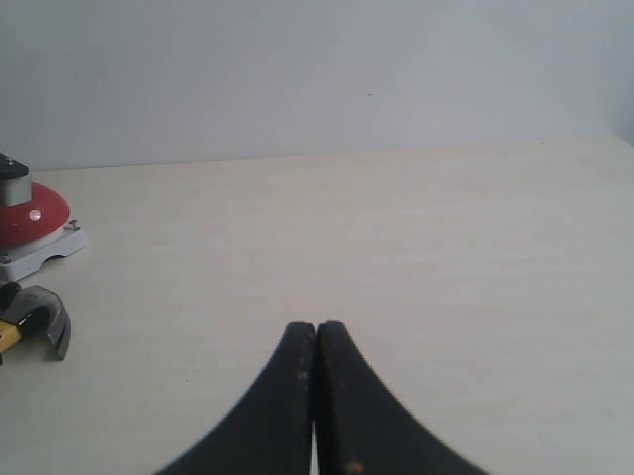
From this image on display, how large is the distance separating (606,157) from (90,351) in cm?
63.2

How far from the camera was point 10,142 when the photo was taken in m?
0.659

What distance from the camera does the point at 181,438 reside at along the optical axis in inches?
12.84

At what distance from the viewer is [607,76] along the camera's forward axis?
649mm

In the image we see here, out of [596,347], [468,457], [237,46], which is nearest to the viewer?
[468,457]

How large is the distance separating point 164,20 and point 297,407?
59.8 cm

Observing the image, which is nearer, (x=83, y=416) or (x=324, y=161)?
(x=83, y=416)

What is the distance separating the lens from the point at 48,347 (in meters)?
0.398

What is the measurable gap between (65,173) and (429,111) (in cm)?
49.6

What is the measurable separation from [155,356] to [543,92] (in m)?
0.576

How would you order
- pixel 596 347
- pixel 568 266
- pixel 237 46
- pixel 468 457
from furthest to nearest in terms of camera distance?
pixel 237 46, pixel 568 266, pixel 596 347, pixel 468 457

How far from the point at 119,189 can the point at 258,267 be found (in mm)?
261

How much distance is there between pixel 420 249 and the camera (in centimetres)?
49.0

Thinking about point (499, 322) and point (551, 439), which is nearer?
point (551, 439)

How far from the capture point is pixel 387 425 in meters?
0.076

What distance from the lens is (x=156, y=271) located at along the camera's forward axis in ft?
1.562

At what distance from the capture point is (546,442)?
31.5cm

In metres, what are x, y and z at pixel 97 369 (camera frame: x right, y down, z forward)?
(-0.163, 0.098, 0.376)

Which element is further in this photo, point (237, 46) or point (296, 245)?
point (237, 46)

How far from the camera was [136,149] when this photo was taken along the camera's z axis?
675mm

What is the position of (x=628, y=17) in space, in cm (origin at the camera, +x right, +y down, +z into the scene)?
(38.1, -26.9, 60.6)

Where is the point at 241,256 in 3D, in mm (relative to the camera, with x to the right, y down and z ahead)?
(-74, 19, 492)

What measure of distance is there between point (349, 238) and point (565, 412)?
24.8 centimetres
